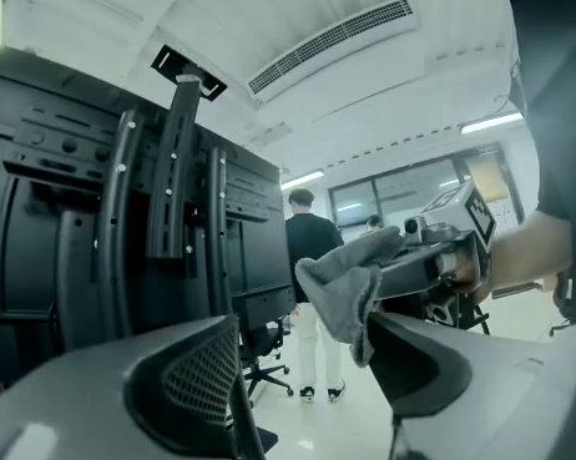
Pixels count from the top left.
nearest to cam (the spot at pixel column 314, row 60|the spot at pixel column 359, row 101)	spot at pixel column 314, row 60
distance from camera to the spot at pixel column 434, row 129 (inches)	91.6
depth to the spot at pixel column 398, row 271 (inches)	5.1
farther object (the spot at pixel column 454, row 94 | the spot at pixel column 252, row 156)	spot at pixel column 454, row 94
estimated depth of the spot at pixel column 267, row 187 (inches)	32.5
